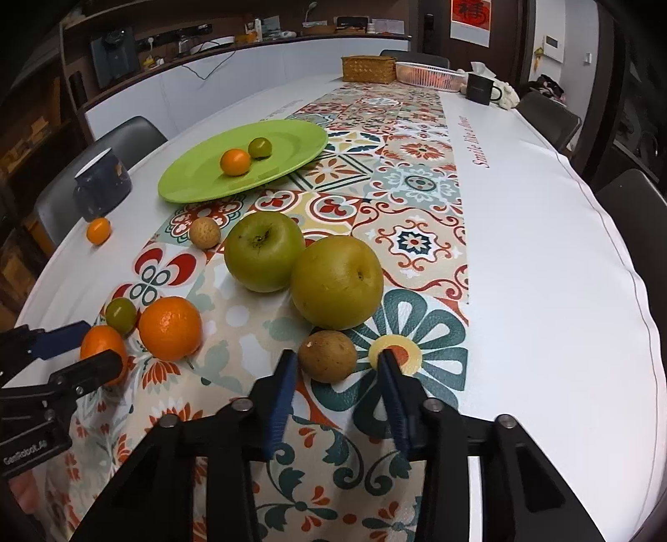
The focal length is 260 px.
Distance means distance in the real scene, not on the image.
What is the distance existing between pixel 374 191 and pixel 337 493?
0.232 meters

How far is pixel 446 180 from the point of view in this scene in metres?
0.241

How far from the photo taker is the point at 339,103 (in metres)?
0.450

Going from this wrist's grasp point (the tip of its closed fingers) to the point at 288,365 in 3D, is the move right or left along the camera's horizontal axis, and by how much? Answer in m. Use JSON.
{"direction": "left", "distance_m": 0.022}

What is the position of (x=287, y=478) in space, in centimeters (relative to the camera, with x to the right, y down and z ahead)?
(-2.4, 9.3, 9.8)

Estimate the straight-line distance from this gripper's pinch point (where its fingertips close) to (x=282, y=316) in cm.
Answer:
4.6

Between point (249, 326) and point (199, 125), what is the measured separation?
23.34 inches

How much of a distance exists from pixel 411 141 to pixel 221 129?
1.211 feet

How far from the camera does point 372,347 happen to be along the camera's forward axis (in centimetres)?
13.9

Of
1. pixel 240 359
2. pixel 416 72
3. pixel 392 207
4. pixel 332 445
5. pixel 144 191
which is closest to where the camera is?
pixel 332 445

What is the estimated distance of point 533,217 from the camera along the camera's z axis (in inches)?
8.19

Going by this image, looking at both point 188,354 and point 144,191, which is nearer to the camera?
point 188,354

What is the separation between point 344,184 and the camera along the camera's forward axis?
0.236 metres

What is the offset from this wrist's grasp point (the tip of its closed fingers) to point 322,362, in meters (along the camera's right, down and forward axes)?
(-0.008, -0.003, -0.017)

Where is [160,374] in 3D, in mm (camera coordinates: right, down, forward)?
(-113, 56, 129)

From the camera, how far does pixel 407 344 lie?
13.9cm

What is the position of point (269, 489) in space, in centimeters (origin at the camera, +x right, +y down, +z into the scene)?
(-3.3, 9.9, 9.4)

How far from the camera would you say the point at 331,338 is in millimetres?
117

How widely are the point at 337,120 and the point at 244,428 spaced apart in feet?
1.452

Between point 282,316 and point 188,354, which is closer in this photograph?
point 188,354

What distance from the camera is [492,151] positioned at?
304mm

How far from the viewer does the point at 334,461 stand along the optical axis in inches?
4.07

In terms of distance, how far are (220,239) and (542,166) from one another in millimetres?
484

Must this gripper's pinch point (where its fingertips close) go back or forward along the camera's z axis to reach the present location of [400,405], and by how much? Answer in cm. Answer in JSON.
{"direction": "back", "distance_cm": 4.8}

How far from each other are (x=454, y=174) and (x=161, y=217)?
0.333 m

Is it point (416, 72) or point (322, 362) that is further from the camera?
point (416, 72)

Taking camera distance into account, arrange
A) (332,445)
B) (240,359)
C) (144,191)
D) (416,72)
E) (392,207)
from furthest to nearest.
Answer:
(416,72) > (144,191) > (392,207) > (240,359) > (332,445)
